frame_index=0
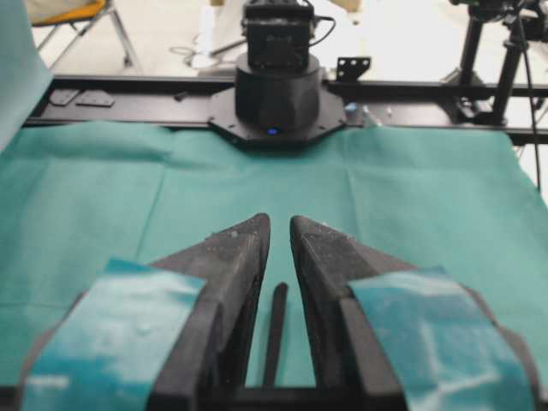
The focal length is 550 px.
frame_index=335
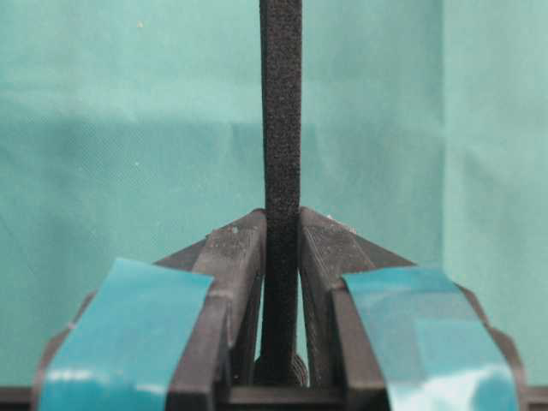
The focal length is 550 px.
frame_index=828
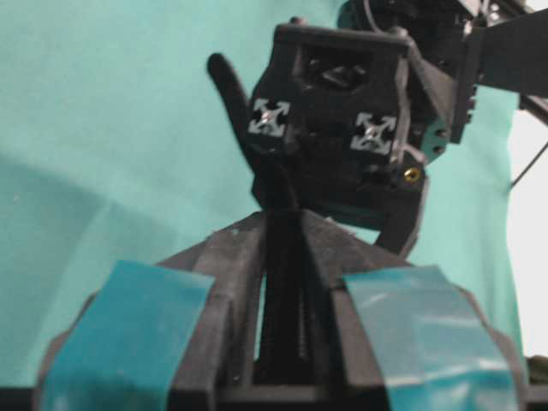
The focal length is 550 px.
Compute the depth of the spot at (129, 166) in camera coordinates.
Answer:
approximately 33.4 cm
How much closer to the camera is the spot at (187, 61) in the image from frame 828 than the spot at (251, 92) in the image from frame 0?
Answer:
33.3 cm
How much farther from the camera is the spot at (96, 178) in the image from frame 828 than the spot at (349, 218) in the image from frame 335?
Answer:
5.9 cm
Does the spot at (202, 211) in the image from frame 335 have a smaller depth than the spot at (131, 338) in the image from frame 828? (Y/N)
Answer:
N
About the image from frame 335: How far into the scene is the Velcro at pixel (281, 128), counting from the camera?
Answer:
approximately 13.7 cm
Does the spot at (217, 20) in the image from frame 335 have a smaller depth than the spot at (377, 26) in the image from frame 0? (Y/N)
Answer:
Y
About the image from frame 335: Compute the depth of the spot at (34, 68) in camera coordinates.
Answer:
approximately 26.5 cm
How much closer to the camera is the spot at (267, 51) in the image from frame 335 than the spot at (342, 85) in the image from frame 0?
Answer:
77.0 cm
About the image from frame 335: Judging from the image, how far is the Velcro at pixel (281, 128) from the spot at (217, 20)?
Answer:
approximately 15.3 cm
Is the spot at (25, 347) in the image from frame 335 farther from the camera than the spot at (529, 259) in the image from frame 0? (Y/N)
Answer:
N
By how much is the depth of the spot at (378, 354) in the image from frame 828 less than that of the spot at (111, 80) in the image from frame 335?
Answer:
19.4 cm
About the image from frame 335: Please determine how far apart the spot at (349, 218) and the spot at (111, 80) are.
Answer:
approximately 13.3 cm
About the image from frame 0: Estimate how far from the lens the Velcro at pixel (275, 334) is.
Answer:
approximately 46.3 cm
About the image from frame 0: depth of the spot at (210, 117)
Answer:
approximately 77.3 cm
